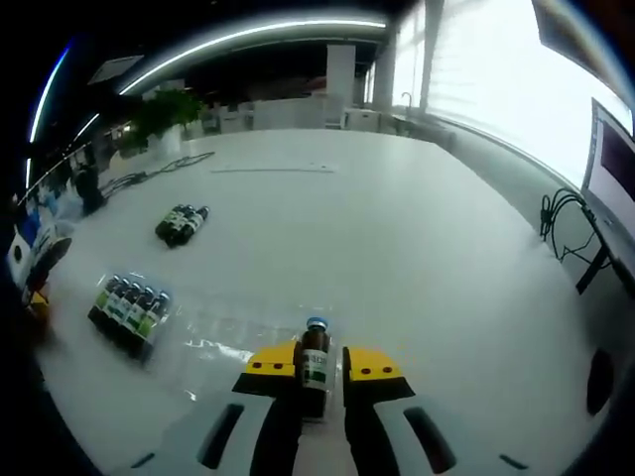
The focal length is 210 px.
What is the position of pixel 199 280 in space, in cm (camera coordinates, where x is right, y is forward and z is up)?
(-12.9, 18.1, -3.7)

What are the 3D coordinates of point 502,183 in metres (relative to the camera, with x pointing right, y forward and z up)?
(0.883, 0.763, 0.305)

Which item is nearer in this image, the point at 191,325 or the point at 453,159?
the point at 191,325

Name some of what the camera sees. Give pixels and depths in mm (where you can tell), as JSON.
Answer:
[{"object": "white worktop", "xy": [397, 238], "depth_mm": 243}, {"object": "clear box", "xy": [127, 309]}]

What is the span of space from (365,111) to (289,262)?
2775 millimetres

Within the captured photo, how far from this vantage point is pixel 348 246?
0.229 meters

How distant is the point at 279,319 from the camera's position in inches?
6.17

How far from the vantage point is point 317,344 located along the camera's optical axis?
10.5 centimetres

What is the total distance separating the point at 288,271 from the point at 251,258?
0.045 metres

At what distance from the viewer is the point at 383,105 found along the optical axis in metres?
3.436

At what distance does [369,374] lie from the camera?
7.8cm

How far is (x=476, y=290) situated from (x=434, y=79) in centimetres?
216.8

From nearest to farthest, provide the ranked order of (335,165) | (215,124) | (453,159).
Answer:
(335,165), (453,159), (215,124)

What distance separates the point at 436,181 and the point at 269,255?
1.256ft

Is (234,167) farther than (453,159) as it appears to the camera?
No

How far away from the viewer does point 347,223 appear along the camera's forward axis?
26.2 centimetres

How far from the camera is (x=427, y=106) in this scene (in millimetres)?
1603

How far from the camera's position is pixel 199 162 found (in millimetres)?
503
